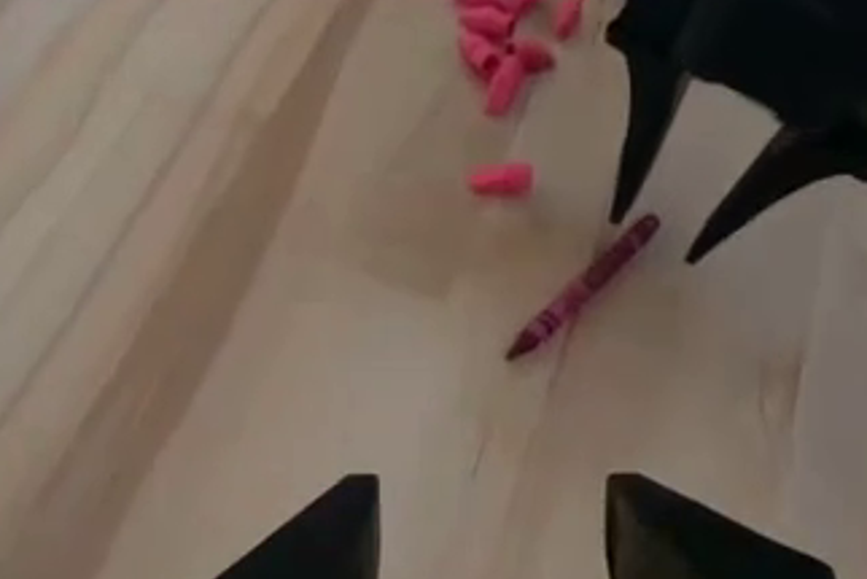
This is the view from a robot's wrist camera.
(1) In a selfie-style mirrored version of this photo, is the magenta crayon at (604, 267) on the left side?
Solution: Yes.
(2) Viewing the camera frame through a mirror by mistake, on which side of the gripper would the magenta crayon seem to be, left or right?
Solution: Left.
